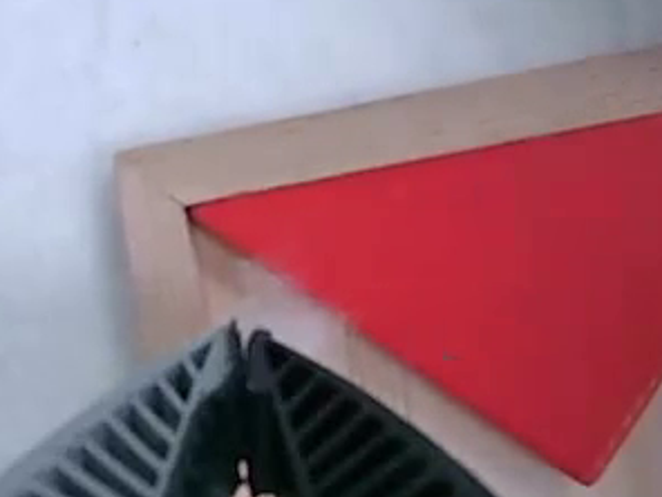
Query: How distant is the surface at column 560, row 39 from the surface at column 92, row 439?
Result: Roughly 3.7 inches in a straight line.
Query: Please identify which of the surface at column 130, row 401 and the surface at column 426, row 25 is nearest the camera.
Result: The surface at column 130, row 401, I think.
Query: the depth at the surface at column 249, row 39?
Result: I'd estimate 6.2 inches.
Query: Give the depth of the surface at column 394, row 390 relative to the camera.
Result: I'd estimate 6.0 inches.
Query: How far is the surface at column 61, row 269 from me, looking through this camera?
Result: 6.1 inches from the camera.
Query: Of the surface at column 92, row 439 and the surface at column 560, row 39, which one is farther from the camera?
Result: Farther: the surface at column 560, row 39
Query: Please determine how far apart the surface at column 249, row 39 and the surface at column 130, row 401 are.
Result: The distance is about 2.6 inches.
